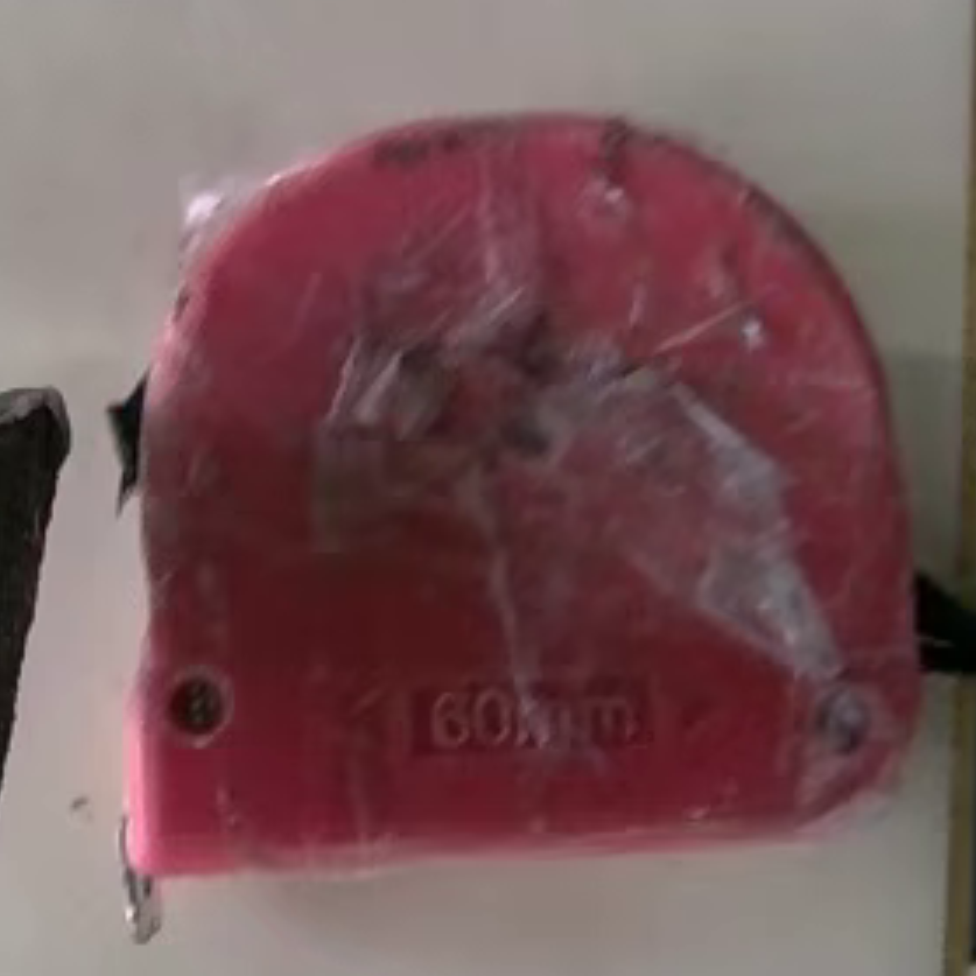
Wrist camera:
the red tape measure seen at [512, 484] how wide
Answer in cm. 5.4 cm.
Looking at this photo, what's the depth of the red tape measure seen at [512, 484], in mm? 96 mm.
